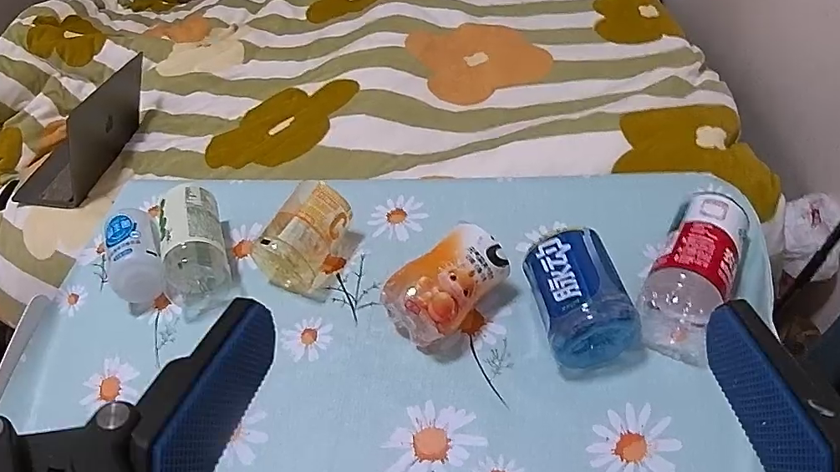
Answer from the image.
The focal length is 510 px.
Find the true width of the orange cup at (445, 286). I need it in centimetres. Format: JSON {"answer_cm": 6}
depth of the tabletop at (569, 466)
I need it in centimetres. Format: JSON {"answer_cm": 29}
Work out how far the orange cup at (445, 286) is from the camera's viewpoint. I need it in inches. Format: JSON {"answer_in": 14}
